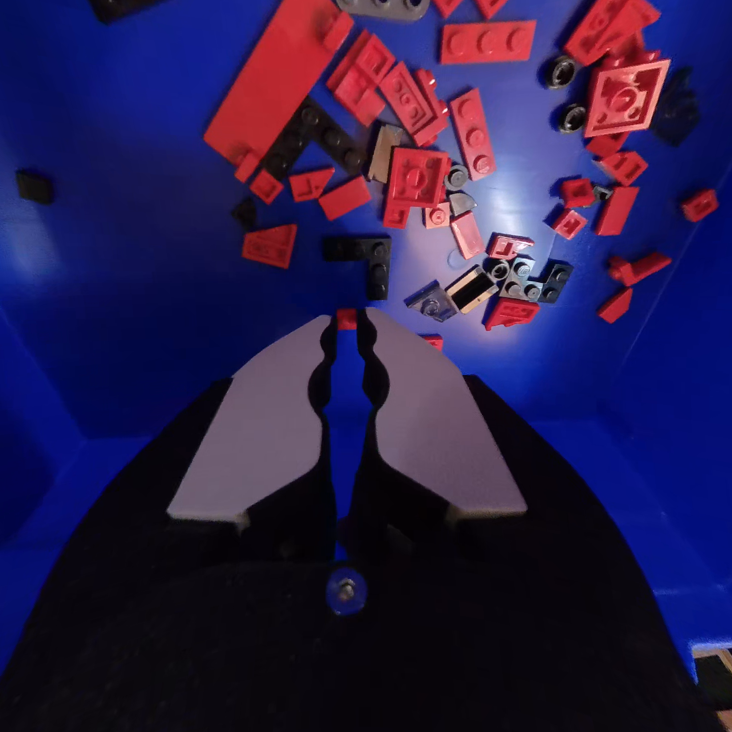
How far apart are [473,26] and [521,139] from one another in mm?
34

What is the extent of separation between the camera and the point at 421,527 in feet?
0.23

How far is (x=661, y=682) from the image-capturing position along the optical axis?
0.05 m

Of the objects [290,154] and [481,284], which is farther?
[481,284]

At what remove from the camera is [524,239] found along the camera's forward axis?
0.419ft

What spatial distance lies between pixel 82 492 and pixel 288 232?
0.15m

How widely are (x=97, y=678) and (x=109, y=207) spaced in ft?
0.40

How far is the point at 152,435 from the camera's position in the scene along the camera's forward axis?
17.8 centimetres

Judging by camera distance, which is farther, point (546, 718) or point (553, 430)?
point (553, 430)

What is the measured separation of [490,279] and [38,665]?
144 millimetres

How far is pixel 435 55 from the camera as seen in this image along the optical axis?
94 millimetres

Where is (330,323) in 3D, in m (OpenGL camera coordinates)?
(-0.012, 0.015, -0.117)

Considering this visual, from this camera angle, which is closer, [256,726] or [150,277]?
[256,726]

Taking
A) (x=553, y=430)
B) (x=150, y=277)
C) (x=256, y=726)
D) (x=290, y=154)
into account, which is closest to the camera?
(x=256, y=726)

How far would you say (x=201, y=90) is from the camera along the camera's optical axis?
0.309 ft

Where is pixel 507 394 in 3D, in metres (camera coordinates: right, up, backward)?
(0.069, -0.013, -0.179)

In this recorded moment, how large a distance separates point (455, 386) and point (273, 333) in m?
0.08

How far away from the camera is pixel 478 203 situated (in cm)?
12.0

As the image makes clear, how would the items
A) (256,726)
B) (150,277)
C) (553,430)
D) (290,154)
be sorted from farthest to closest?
1. (553,430)
2. (150,277)
3. (290,154)
4. (256,726)

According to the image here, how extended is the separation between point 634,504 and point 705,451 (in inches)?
1.45

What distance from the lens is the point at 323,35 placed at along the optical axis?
86 mm

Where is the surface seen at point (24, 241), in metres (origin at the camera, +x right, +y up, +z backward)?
(-0.117, 0.043, -0.115)

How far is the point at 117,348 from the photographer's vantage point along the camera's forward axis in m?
0.14
